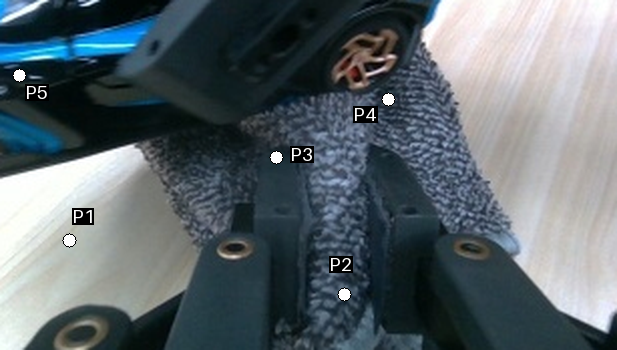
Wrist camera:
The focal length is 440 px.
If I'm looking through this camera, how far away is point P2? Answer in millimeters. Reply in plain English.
80 millimeters from the camera.

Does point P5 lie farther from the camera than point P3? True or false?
false

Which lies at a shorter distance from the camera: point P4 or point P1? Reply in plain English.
It's point P4.

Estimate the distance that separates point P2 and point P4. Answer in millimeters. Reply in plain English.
It comes to 47 millimeters.

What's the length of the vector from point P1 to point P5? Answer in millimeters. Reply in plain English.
Best guess: 117 millimeters.

